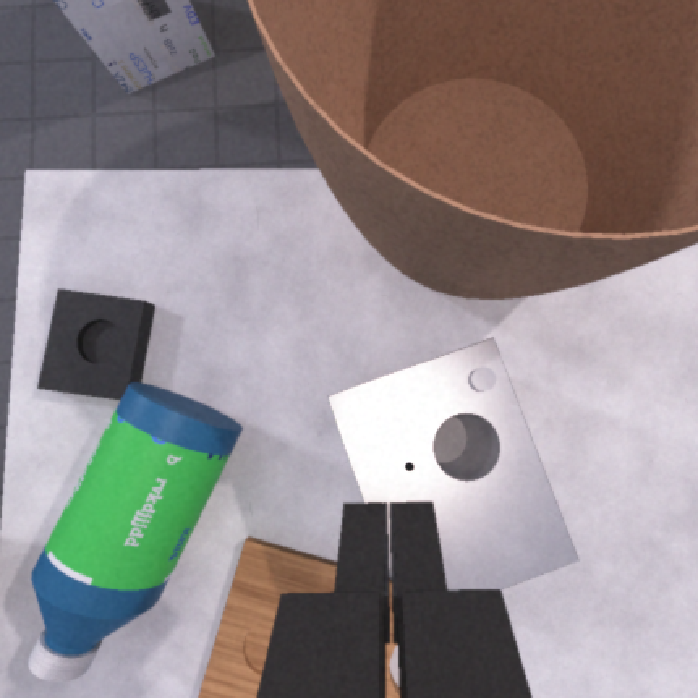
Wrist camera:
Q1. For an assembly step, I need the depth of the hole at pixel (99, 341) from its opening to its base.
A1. Approximately 0.2 inches

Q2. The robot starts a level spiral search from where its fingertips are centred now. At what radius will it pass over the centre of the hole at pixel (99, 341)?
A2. Approximately 7.7 inches

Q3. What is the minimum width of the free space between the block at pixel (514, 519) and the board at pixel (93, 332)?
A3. Approximately 5.2 inches

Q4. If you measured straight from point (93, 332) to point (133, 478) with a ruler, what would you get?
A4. Approximately 4.7 inches

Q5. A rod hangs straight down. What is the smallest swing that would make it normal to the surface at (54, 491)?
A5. Approximately 0°

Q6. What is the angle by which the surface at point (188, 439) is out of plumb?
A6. Approximately 55°

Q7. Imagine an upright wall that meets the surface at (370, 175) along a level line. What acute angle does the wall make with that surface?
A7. Approximately 2°

